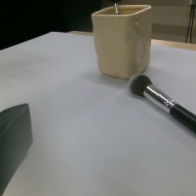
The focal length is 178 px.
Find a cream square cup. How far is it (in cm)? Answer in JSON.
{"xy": [122, 39], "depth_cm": 26.8}
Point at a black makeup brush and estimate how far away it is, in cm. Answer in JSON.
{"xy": [166, 101], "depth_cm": 22.9}
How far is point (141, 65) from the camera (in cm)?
31.0
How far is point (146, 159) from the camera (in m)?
0.180
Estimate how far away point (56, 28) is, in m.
1.101
